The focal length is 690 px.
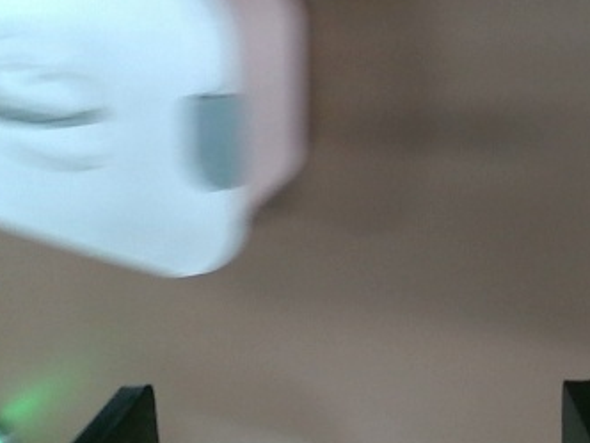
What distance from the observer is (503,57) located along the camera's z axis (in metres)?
0.495

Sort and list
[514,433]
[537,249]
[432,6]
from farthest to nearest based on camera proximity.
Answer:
1. [514,433]
2. [537,249]
3. [432,6]

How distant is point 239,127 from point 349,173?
177 millimetres

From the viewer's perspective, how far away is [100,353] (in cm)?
91.9

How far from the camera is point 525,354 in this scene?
0.593m

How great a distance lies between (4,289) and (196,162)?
0.587 meters

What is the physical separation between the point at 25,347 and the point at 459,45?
2.456ft

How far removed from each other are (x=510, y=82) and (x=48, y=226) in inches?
15.31

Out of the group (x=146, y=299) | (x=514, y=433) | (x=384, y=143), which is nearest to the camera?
(x=384, y=143)

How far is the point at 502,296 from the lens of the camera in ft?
1.910

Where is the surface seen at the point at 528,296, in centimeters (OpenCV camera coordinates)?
(19.7, 6.4, 56.8)

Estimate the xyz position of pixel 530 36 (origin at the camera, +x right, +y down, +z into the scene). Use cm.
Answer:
(17.3, -13.6, 47.8)

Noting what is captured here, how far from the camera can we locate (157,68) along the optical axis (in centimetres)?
46.9

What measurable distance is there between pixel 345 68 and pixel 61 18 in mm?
218

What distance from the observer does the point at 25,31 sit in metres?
0.526

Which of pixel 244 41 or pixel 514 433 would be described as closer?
pixel 244 41

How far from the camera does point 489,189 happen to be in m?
0.547

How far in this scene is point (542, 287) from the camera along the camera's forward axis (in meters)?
0.557

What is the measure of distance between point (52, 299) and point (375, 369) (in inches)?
17.59

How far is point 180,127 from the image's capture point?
0.479 m

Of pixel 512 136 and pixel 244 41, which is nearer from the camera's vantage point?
pixel 244 41

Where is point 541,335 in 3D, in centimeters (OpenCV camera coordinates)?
(21.1, 9.8, 57.8)
